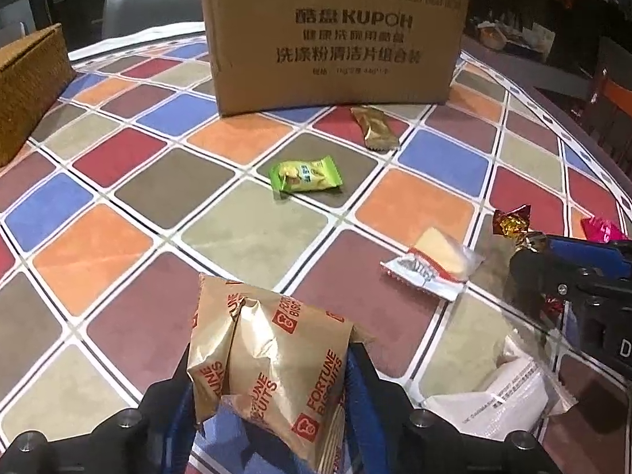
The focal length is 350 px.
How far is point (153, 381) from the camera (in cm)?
15.0
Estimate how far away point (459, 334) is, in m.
0.159
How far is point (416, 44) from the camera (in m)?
0.251
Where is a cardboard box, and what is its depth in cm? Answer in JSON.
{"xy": [302, 26], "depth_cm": 23.0}
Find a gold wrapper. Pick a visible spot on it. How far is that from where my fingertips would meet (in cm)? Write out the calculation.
Where the fingertips would meet: pixel (274, 354), depth ≈ 13.1 cm
Gold wrapper: pixel (267, 355), depth ≈ 9.1 cm
Forward = object depth - fingertip depth = 9.1 - 13.1 = -4.0 cm
Right of the fingertips ≈ -0.2 cm
Down from the fingertips ≈ -1.0 cm
Total distance = √(forward² + right² + down²) = √((-4.0)² + (-0.2)² + (-1.0)²) = 4.1 cm
